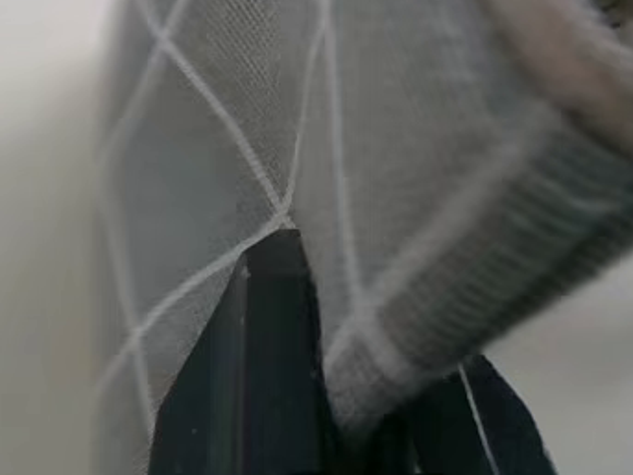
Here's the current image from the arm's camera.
Prompt: How much distance lies between point (196, 122) and point (471, 433), point to point (millimeters)? A rough figure will do.
Response: 75mm

Prompt: depth from camera for point (283, 374)
(in millimeters) A rough figure will do.
Response: 62mm

Prompt: Where along the depth axis is point (251, 235), counting from the camera (millimeters)? A rough figure will do.
Response: 103mm

